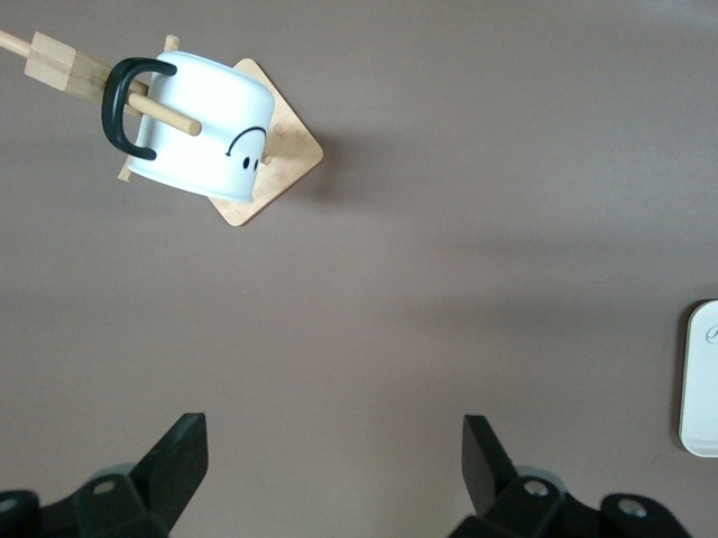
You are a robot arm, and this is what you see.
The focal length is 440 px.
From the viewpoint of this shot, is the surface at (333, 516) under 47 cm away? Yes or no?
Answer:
No
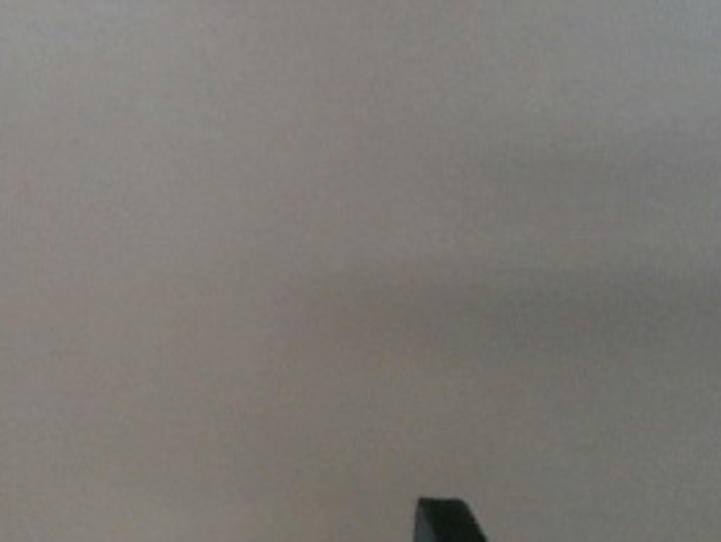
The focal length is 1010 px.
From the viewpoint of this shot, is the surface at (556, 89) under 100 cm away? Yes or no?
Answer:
Yes
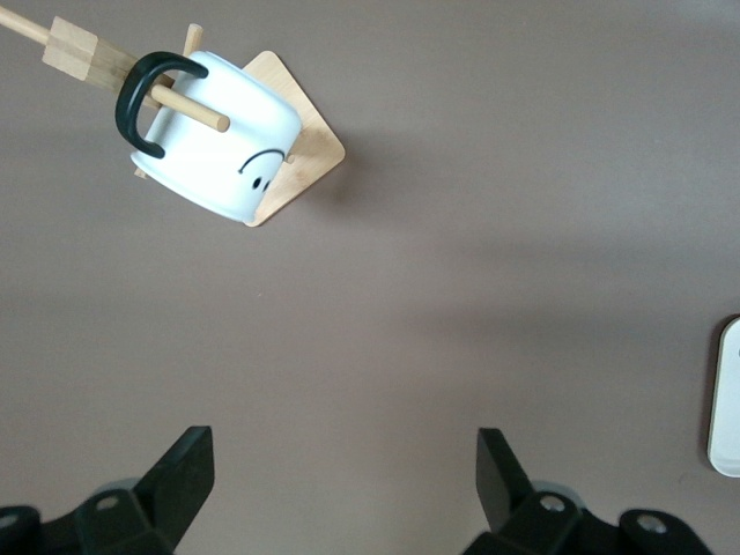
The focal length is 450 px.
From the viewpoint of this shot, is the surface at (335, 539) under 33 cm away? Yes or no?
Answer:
No
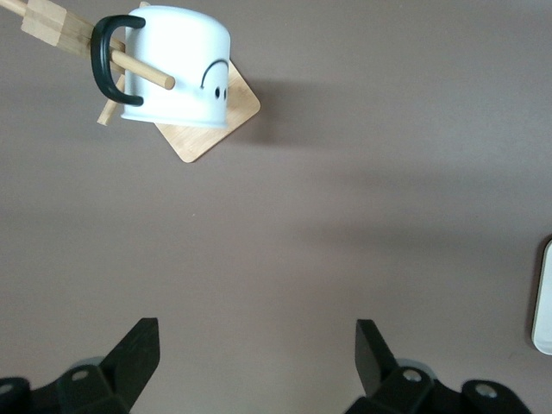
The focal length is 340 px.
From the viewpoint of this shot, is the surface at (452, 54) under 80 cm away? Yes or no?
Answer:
Yes
